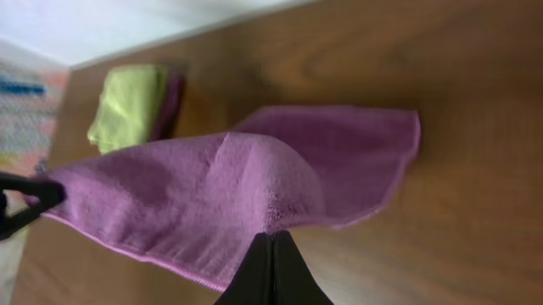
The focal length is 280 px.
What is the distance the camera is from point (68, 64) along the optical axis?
35.13 inches

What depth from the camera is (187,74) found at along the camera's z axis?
0.483 m

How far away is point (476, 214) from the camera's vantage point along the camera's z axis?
0.756 feet

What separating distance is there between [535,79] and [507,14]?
0.065 metres

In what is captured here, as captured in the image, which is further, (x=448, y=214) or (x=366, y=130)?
(x=366, y=130)

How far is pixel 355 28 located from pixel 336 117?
0.360ft

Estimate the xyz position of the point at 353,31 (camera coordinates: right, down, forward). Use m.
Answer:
(0.099, -0.141, 0.322)

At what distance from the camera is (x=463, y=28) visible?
259 mm

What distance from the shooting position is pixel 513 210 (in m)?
0.218

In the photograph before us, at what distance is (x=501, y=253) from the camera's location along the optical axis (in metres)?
0.218

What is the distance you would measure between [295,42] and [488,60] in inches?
8.30

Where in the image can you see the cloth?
(221, 191)

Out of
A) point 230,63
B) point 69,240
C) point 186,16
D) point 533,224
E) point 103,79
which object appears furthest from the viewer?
point 103,79

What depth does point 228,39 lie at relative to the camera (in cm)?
44.1

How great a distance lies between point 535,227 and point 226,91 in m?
0.375

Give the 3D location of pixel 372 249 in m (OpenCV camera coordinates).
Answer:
(0.102, 0.097, 0.271)

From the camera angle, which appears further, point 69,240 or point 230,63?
point 69,240

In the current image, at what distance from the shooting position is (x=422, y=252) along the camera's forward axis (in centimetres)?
24.7
